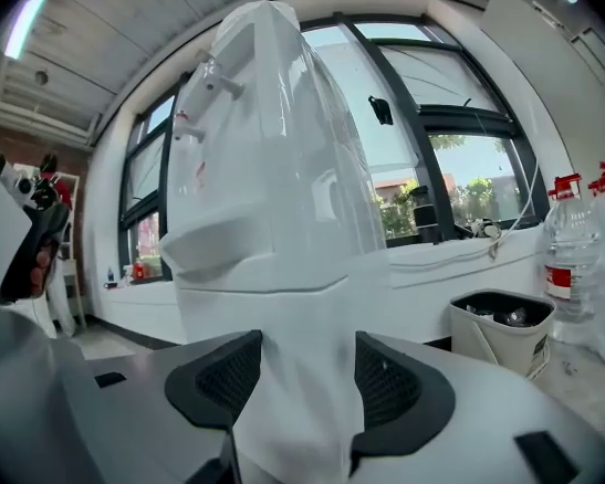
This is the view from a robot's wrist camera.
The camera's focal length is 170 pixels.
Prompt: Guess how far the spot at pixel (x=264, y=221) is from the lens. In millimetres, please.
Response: About 104 millimetres.

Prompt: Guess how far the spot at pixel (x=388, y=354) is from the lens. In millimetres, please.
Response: About 58 millimetres.

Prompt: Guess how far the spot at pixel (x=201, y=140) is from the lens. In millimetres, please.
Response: About 237 millimetres.

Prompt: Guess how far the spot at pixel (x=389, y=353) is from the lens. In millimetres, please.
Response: About 59 millimetres.

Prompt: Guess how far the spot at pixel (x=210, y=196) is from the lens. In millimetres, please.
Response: About 203 millimetres.

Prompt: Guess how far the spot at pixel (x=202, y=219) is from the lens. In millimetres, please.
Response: About 107 millimetres.

